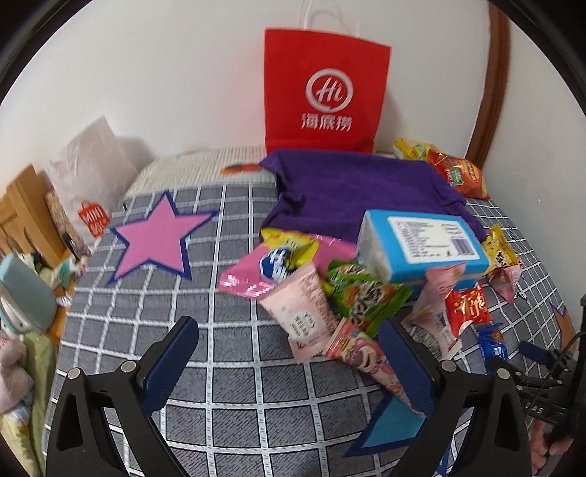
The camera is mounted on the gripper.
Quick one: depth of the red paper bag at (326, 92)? ~31.5 centimeters.
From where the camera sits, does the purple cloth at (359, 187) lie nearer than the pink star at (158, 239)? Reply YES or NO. NO.
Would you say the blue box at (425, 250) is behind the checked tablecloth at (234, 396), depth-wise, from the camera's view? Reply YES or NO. YES.
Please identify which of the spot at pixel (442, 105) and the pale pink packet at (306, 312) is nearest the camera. The pale pink packet at (306, 312).
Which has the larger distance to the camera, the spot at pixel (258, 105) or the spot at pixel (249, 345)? The spot at pixel (258, 105).
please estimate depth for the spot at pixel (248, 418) ~14.0 centimeters.
